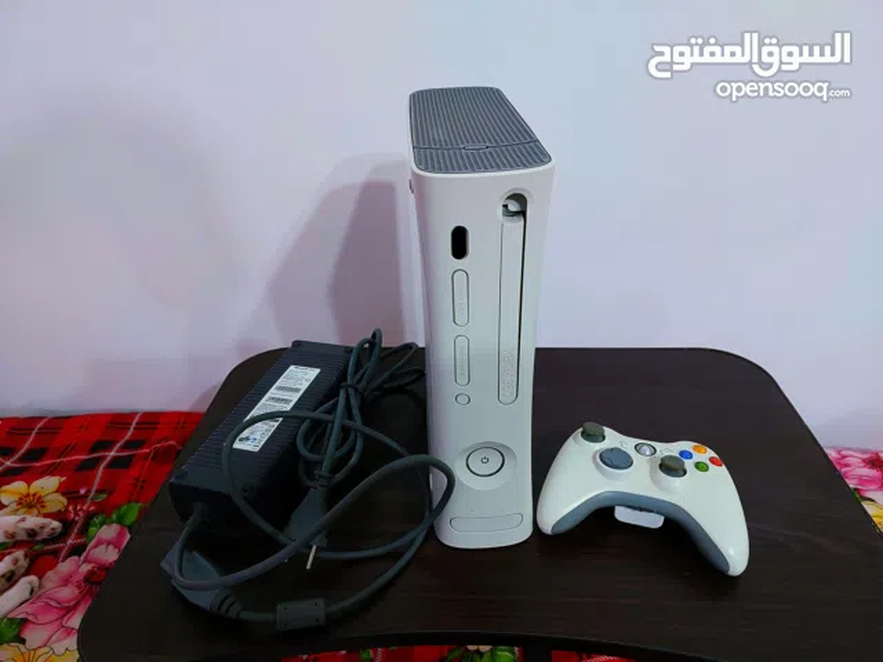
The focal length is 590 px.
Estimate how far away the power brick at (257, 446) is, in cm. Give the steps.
Opposite edges: (343, 346), (184, 518)
True size ≈ 22.9 cm
Size in the image = sqrt((343 - 184)^2 + (518 - 346)^2) = 234 px
Depth = focal length * true size / size in the image = 590 * 22.9 / 234 = 57.7 cm
